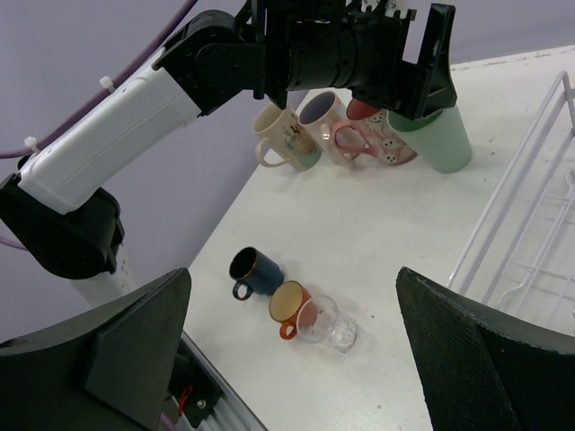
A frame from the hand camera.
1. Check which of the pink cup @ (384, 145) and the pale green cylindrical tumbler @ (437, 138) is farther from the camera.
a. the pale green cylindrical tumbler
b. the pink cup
b.
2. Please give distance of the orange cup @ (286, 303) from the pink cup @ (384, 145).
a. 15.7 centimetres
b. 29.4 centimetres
b.
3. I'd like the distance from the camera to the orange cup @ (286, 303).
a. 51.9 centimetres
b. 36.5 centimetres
a.
